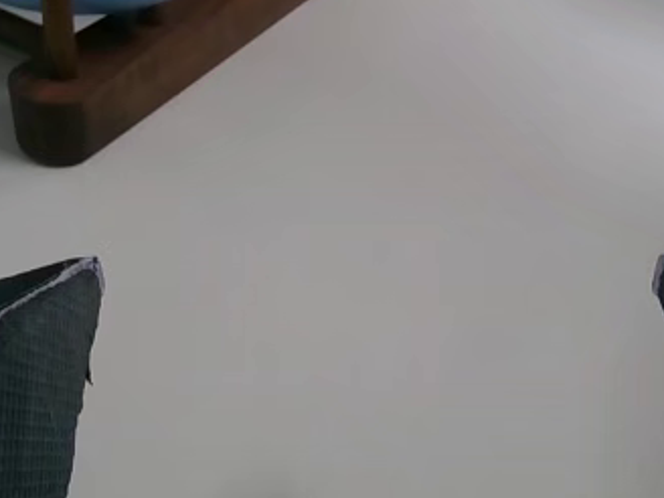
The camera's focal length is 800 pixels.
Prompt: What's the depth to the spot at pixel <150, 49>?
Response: 22.6 centimeters

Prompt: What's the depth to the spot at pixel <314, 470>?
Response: 15.2 centimeters

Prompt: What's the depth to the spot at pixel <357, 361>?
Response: 17.2 centimeters

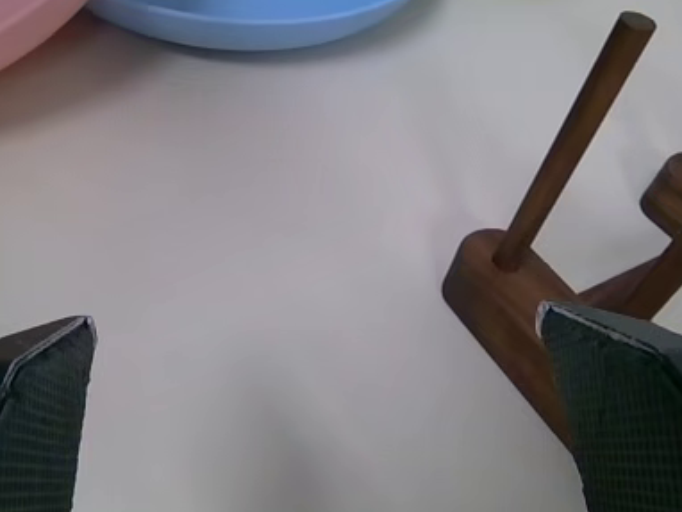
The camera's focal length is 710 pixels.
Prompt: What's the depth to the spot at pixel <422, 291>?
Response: 23.1 centimeters

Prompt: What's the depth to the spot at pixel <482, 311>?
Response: 21.8 centimeters

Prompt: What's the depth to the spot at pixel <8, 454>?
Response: 6.4 centimeters

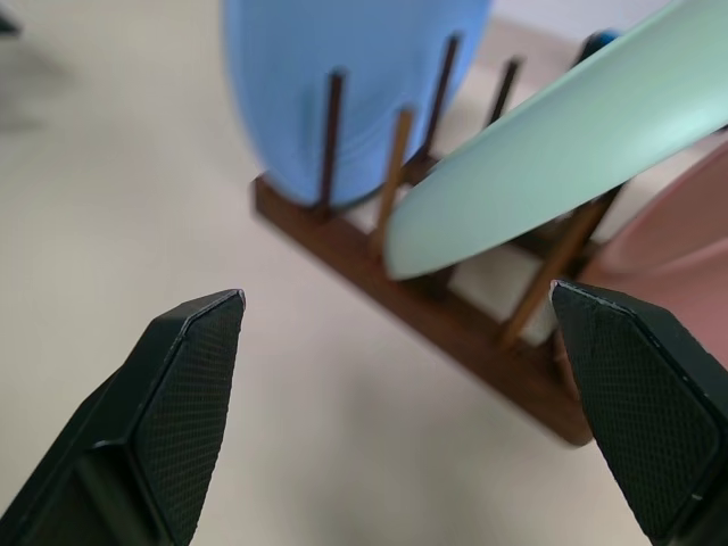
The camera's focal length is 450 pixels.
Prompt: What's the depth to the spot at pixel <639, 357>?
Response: 7.0 centimeters

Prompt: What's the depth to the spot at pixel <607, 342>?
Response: 7.9 centimeters

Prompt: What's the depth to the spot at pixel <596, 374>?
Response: 8.3 centimeters

